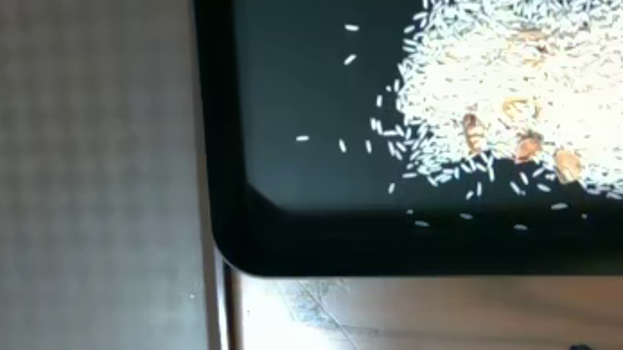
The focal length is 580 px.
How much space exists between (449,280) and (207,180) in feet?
0.441

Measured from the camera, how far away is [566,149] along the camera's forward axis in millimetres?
287

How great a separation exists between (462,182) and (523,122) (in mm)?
39

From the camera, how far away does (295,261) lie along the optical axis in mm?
289

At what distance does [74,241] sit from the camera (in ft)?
1.049

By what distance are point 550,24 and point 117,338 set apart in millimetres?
280

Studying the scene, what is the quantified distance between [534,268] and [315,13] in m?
0.160

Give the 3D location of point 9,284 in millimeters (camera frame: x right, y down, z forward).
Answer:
(-179, 65, 328)

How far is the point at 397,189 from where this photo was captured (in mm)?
299

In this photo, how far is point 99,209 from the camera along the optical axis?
31.6 cm

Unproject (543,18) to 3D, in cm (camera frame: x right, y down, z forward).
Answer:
(10.5, -7.2, 27.9)

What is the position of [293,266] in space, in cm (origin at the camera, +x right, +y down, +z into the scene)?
(-1.0, 4.5, 28.5)

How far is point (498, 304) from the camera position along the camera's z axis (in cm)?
30.6

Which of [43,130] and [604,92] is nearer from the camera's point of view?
[604,92]

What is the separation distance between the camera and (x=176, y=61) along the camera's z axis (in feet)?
0.980

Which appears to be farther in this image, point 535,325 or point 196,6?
point 535,325

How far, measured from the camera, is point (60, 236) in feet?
1.051

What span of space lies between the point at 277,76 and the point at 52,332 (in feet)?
0.658

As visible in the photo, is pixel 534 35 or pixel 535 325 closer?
pixel 534 35

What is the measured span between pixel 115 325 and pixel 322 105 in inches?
6.79

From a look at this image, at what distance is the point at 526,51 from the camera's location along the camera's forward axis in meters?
0.281
